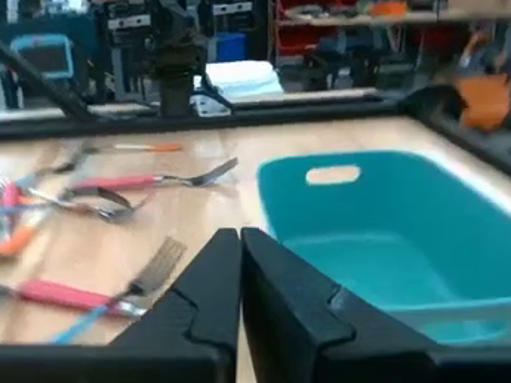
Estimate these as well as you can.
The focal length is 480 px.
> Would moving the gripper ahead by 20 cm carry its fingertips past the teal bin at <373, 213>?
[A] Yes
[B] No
[B] No
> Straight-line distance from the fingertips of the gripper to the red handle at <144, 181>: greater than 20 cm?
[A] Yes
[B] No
[A] Yes
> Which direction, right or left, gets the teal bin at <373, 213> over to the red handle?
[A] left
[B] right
[A] left
